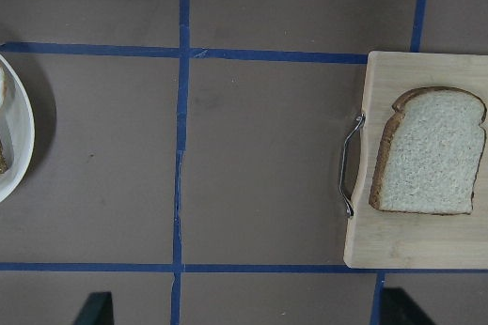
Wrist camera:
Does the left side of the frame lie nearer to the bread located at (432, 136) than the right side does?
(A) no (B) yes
(A) no
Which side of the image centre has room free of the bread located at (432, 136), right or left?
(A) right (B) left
(B) left
